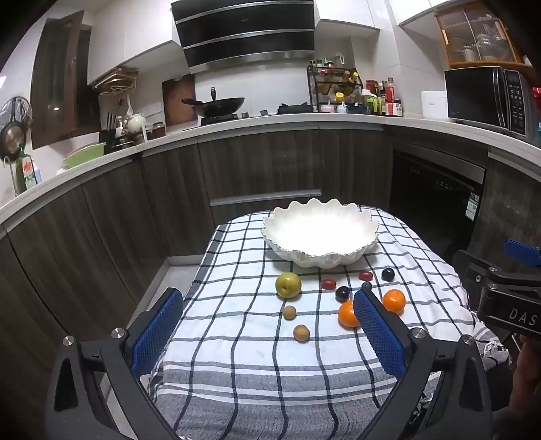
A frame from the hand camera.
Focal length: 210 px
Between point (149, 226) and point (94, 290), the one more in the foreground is point (94, 290).
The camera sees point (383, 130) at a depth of 85.5 centimeters.
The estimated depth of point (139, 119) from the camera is 114.0 centimeters.
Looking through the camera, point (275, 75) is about 117.3 centimeters away.
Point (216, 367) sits 24.8 centimeters from the camera.
